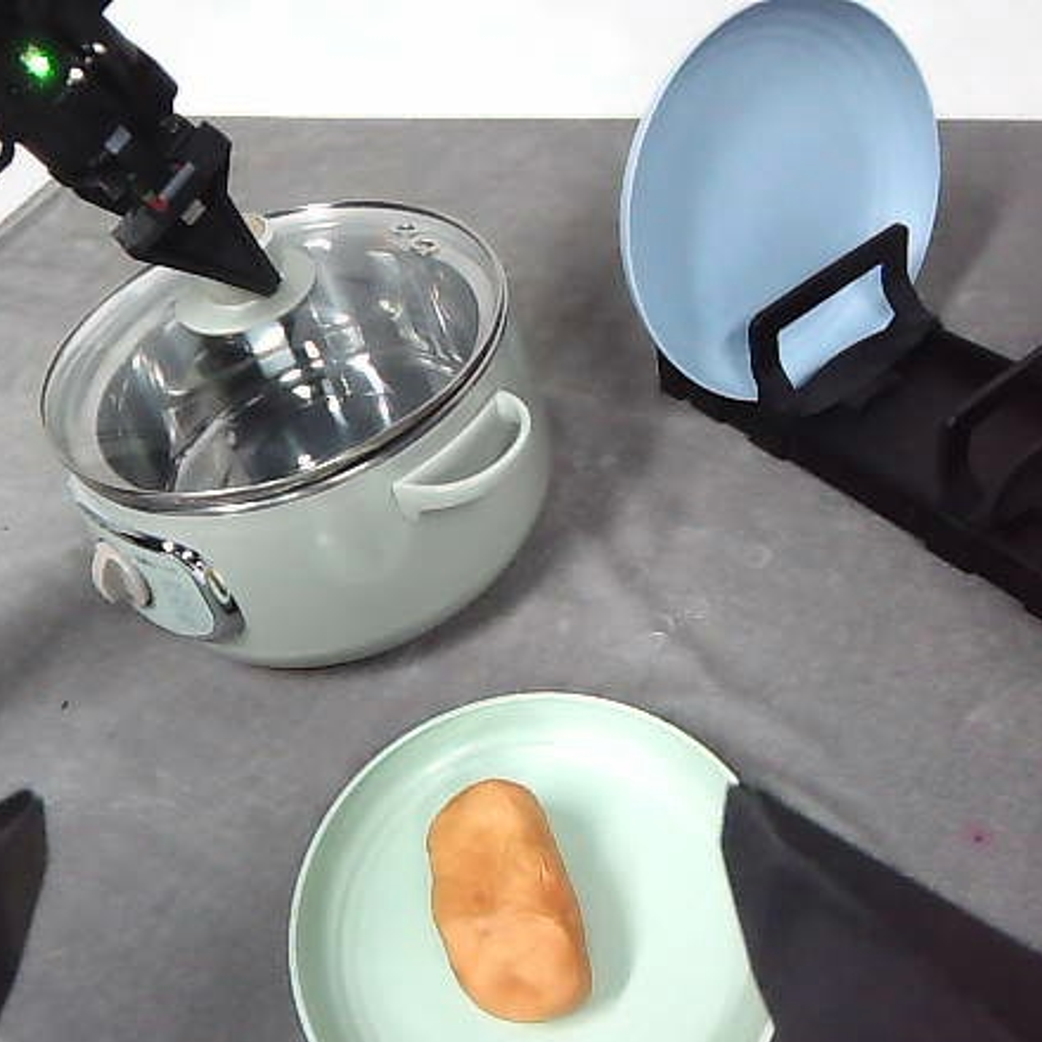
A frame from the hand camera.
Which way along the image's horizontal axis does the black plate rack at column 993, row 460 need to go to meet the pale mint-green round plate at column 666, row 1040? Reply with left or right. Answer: left
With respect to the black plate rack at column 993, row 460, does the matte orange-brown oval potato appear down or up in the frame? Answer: down
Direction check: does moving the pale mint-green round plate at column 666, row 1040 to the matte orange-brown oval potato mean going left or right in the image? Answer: left
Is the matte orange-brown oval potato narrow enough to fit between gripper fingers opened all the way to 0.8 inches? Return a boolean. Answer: false
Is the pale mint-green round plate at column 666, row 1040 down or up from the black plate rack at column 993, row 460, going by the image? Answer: down
